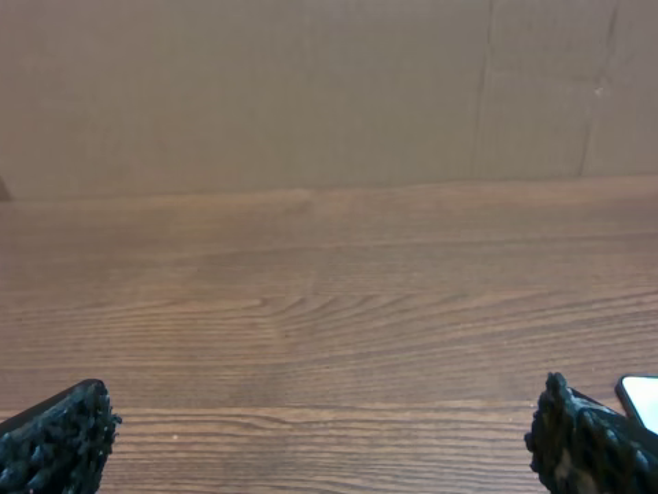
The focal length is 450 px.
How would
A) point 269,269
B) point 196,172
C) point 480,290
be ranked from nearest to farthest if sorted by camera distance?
1. point 480,290
2. point 269,269
3. point 196,172

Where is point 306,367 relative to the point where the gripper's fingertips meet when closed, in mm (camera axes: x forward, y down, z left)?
(237, 55, 16)

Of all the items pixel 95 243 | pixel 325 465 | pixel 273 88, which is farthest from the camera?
pixel 273 88

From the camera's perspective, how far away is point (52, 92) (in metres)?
0.572

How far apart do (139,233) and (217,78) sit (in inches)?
8.47

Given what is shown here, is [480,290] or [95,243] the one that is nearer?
[480,290]

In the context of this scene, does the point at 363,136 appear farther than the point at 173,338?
Yes

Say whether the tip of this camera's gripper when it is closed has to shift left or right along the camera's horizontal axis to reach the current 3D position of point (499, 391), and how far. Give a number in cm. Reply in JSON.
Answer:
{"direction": "right", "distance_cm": 11.6}

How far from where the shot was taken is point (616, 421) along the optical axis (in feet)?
0.246

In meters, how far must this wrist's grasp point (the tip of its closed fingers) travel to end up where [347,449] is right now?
0.198

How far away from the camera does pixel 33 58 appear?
1.810 feet

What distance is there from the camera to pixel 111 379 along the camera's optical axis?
0.334 m

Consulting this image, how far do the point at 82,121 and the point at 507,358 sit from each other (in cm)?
58.4

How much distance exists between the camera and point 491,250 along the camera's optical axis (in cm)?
45.3

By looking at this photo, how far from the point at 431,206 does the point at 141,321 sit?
1.151ft

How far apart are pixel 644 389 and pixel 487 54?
41.1cm

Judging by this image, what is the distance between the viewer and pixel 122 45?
21.31 inches

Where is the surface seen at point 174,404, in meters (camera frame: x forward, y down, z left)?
(0.310, 0.110, 0.108)

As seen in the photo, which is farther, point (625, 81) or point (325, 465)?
point (625, 81)

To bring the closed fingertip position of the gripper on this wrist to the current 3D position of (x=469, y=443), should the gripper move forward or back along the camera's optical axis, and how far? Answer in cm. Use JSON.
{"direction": "forward", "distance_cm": 17.3}

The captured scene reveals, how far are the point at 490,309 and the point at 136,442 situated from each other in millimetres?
284

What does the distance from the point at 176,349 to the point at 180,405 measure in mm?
60

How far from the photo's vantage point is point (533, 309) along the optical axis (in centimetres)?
37.1

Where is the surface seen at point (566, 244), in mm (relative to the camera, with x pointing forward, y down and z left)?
(452, -2, -243)

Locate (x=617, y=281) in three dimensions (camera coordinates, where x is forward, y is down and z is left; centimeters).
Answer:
(39.5, 3.1, -25.8)

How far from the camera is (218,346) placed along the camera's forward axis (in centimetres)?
35.8

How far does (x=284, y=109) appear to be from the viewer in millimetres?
574
